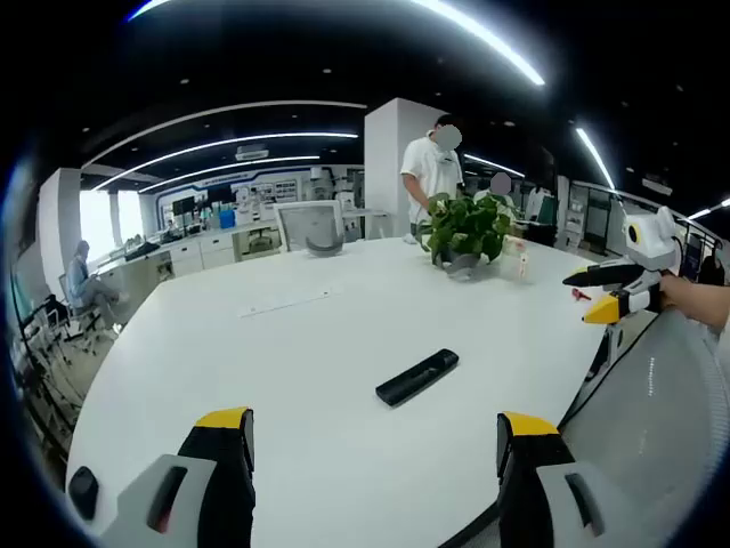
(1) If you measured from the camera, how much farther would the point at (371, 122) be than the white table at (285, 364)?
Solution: 248.3 centimeters.
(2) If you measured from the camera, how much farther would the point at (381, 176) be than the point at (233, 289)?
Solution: 234.3 centimeters.
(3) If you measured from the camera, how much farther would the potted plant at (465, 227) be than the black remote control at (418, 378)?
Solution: 42.7 centimeters.
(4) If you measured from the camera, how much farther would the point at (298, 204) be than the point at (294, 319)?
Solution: 78.4 centimeters.
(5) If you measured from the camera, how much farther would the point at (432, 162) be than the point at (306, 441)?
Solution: 123.9 centimeters.
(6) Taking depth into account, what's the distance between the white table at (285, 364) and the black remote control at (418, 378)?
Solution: 21.7 centimeters.
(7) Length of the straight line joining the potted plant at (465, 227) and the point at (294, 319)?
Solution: 60.6 centimeters.
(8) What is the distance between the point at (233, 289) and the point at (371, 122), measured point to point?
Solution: 328.4 centimeters.
